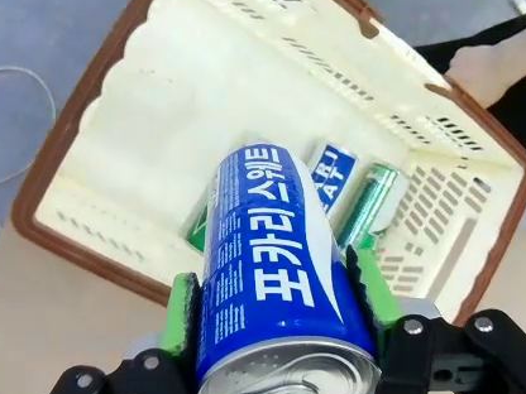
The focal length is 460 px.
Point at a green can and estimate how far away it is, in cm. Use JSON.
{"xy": [383, 187], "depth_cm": 54.3}
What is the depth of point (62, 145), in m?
0.28
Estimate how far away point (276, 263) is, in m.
0.13
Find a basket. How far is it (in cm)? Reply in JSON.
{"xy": [240, 38], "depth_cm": 51.2}
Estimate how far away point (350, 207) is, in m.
0.56
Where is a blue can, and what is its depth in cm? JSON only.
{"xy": [286, 347], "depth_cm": 10.0}
